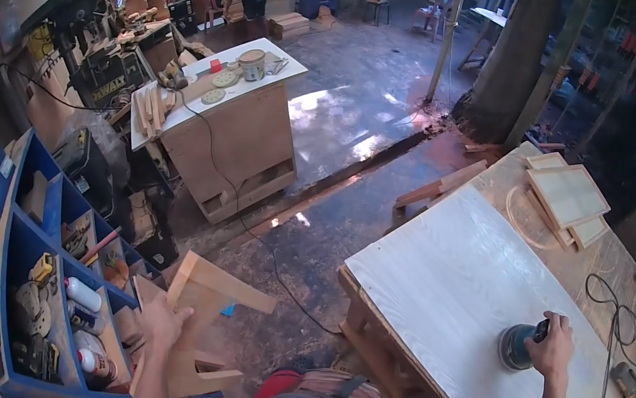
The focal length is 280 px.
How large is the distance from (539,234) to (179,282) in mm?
990

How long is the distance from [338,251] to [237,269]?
2.014 feet

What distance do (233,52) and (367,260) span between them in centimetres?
134.4

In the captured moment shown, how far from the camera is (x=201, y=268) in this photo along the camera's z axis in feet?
1.751

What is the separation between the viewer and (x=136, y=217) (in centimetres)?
134.9

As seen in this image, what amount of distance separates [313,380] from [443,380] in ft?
0.931

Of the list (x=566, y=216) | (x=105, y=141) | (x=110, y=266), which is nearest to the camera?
(x=566, y=216)

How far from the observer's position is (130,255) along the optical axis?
1191mm

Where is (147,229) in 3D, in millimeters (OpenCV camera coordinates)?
(-930, 155, 1316)

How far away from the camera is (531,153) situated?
36.07 inches

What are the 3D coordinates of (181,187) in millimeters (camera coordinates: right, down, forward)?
(-1040, -91, 1950)

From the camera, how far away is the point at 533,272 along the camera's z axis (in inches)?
23.73

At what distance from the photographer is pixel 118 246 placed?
3.623 ft

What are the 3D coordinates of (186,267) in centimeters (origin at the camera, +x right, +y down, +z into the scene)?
(-27.4, 13.5, 52.0)

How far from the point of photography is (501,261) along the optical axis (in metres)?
0.628

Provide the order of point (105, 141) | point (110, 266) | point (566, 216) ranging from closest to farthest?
point (566, 216)
point (110, 266)
point (105, 141)

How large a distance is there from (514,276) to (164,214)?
1907 mm

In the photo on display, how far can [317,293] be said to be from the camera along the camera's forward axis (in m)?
1.527

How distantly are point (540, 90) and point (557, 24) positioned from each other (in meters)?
0.627

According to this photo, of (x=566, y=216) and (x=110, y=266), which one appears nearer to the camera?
(x=566, y=216)

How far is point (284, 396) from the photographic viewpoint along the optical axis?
1.530 ft

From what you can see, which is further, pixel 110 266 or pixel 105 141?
pixel 105 141
